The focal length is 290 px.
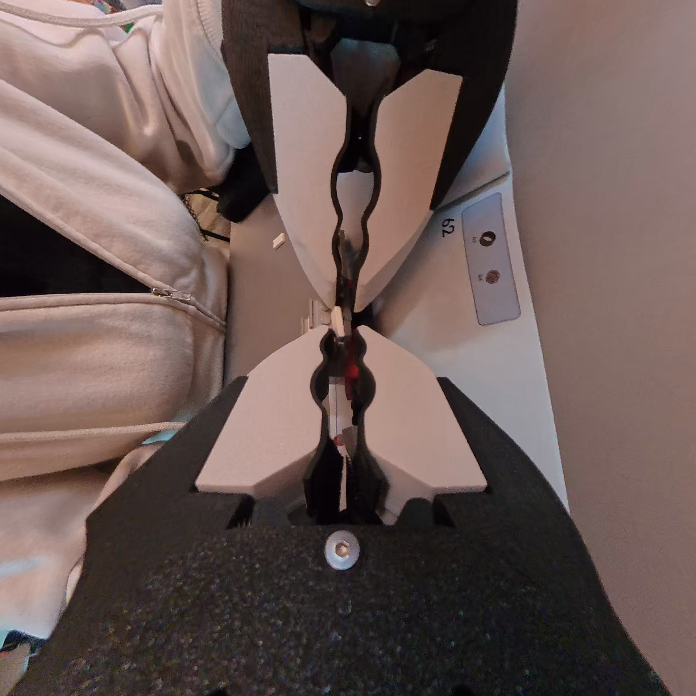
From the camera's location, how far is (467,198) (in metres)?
0.138

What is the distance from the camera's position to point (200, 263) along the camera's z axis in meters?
0.294

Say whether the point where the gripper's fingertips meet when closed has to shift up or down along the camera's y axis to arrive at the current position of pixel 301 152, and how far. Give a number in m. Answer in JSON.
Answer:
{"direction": "up", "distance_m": 0.062}

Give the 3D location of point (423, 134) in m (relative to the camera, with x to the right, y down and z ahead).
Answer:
(0.027, -0.075, 0.103)

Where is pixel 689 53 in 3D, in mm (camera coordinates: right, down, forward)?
(104, -90, 89)

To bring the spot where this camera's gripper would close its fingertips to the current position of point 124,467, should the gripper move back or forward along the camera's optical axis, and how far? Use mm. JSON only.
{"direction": "forward", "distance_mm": 90}

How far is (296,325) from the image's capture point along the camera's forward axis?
0.238 meters

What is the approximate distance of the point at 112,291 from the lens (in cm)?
23.1

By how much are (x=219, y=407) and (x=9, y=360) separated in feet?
0.685

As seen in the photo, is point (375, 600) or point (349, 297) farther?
point (349, 297)

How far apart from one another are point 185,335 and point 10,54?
0.742ft

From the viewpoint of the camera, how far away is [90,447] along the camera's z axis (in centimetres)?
21.6

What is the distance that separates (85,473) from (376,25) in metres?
0.329

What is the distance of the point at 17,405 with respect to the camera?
188 millimetres

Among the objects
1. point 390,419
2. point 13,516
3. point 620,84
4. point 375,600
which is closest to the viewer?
point 375,600

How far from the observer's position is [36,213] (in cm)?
20.0

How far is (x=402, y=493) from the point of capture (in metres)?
0.068

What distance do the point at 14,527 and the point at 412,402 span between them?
0.267m

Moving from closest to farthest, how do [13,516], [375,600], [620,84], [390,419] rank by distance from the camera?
[375,600]
[390,419]
[620,84]
[13,516]

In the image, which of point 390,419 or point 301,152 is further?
point 301,152

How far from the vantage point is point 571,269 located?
0.106 m

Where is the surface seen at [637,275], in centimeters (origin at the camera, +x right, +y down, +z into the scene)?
(9.2, -2.3, 9.3)

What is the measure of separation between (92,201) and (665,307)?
0.338 m

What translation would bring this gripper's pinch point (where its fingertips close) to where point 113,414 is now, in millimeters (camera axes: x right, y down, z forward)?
(-177, 59, 78)

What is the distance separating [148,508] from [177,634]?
0.026m

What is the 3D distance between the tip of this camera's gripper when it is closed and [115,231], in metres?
0.209

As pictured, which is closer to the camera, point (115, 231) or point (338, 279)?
point (338, 279)
